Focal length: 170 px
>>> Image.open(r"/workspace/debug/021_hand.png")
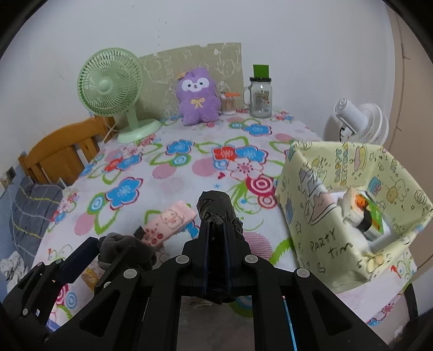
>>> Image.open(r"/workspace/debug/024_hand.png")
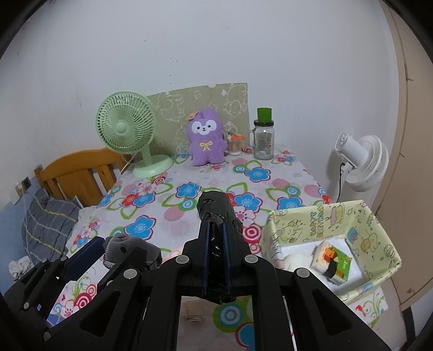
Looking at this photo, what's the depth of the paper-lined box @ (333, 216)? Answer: Looks like 22.8 centimetres.
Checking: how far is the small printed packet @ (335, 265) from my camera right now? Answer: Estimated at 18.7 centimetres.
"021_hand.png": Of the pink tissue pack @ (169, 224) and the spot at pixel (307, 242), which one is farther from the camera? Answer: The pink tissue pack @ (169, 224) is further.
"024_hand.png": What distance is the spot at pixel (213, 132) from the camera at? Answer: Depth: 57.7 centimetres.
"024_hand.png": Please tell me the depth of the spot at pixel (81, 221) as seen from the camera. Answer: 53.0 centimetres, roughly.
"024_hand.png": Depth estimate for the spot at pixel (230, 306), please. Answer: Approximately 20.5 centimetres.
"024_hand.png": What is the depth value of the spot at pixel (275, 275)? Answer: Roughly 6.5 centimetres from the viewpoint.
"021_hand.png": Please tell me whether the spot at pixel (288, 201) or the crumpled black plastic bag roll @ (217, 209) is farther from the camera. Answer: That would be the spot at pixel (288, 201).
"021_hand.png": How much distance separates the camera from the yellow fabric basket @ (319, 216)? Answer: 11.4 centimetres or so.
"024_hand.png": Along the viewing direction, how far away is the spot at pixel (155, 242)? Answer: It's 33.0 centimetres away.
